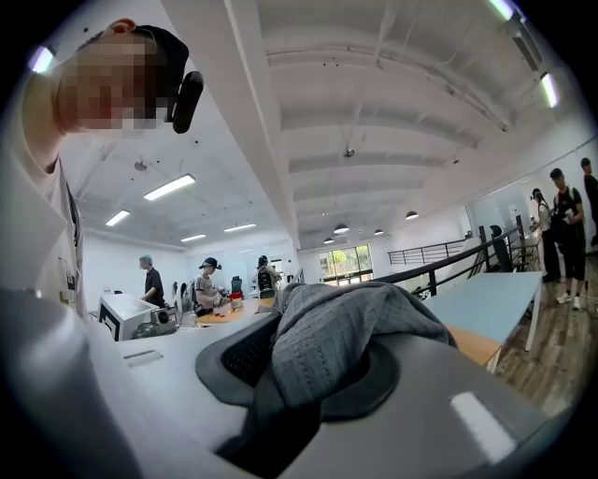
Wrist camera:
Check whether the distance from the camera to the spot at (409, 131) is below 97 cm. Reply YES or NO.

NO.

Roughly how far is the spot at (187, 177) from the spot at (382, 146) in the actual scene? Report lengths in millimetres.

~4145 mm.

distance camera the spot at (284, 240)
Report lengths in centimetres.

~636.2 cm.

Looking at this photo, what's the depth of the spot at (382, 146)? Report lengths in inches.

~110.0 in.

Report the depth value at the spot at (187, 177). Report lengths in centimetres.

~173.7 cm.

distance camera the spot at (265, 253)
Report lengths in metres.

~6.154 m.

